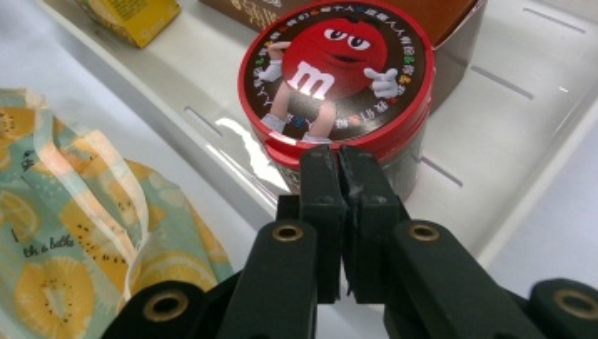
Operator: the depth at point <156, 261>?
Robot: 14.4 centimeters
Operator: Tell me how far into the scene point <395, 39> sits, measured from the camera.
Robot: 10.5 centimeters
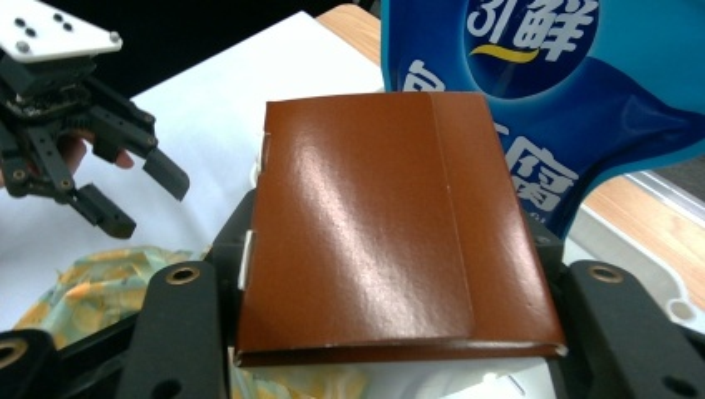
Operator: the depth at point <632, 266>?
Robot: 28.0 centimeters
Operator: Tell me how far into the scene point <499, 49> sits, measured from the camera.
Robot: 17.1 centimeters
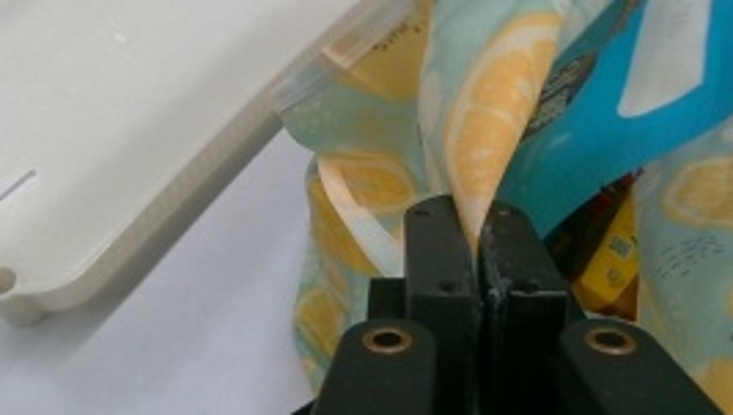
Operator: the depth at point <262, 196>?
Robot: 34.3 centimeters
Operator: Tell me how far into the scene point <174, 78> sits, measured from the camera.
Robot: 36.9 centimeters
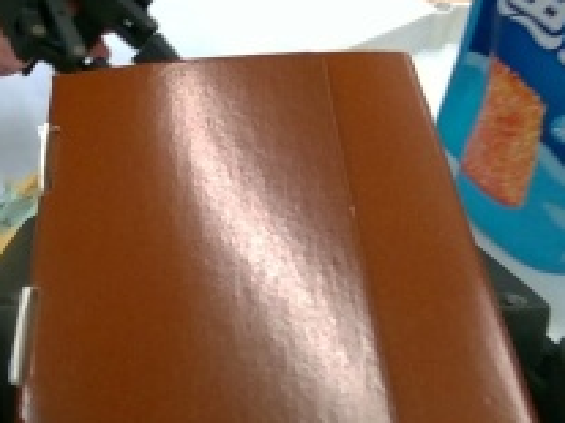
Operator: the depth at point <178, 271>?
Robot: 7.6 centimeters
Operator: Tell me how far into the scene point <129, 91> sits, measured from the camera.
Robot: 9.3 centimeters
